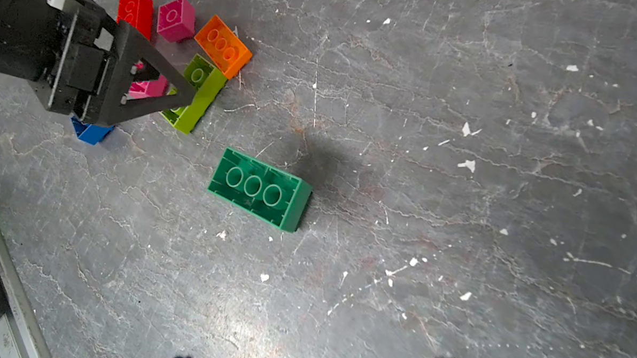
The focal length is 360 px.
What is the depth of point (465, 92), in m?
0.263
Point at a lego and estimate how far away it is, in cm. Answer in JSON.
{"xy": [175, 24], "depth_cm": 36.3}
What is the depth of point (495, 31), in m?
0.267
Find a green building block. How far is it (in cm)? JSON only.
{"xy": [261, 189], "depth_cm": 24.7}
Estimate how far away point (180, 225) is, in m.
0.320
